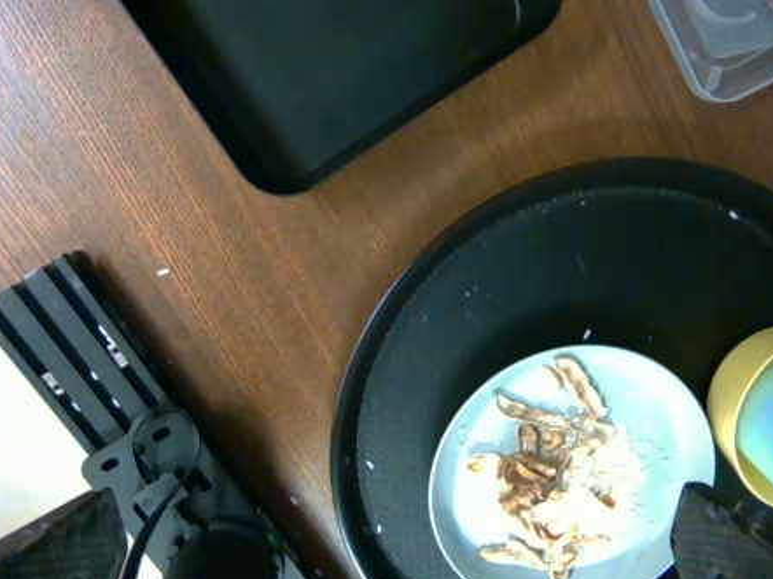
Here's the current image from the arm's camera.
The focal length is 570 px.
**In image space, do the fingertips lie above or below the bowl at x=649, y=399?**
In the 2D image, the fingertips are below the bowl at x=649, y=399.

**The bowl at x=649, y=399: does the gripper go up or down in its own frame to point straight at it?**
The gripper should go down.

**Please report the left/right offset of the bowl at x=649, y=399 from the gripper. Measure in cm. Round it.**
Roughly 16 centimeters right for the bowl at x=649, y=399.

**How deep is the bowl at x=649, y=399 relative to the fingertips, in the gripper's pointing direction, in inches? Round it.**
Around 9 inches to go.

